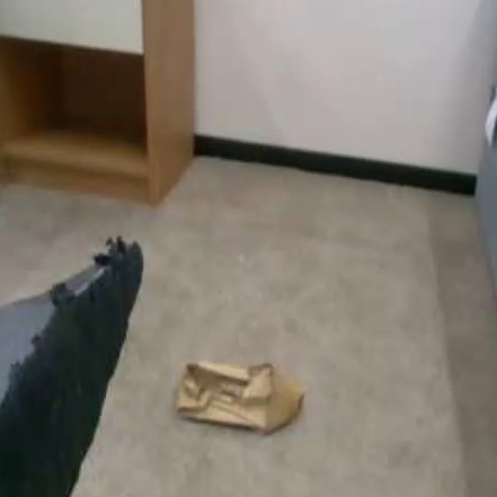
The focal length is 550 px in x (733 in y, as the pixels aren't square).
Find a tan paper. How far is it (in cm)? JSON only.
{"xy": [256, 399], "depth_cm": 79.3}
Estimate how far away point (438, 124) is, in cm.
154.2
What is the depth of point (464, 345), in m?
1.023
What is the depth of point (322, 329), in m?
1.016
